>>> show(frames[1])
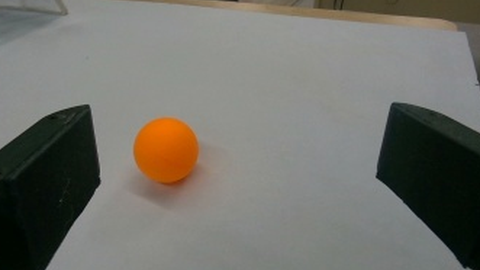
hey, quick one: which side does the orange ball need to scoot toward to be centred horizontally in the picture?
Right.
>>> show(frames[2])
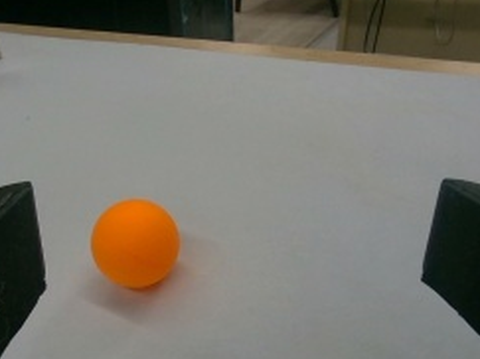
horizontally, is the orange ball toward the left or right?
Left.
